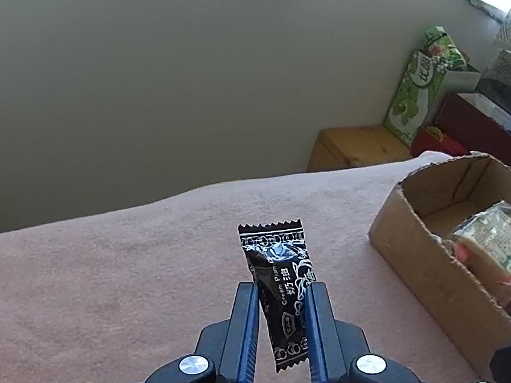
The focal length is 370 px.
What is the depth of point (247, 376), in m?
0.08
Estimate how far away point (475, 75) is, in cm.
86.6
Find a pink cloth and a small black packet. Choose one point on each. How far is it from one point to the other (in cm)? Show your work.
Pink cloth: at (116, 277), depth ≈ 22.7 cm
Small black packet: at (277, 256), depth ≈ 12.7 cm
Difference across the image ≈ 11.4 cm
Depth difference = 22.7 - 12.7 = 10.0 cm
Straight-line distance = sqrt(difference across the image^2 + depth difference^2) = sqrt(11.4^2 + 10.0^2) = 15.2 cm
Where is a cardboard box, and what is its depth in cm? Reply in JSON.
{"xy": [434, 198], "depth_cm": 33.1}
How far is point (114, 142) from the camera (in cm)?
63.5
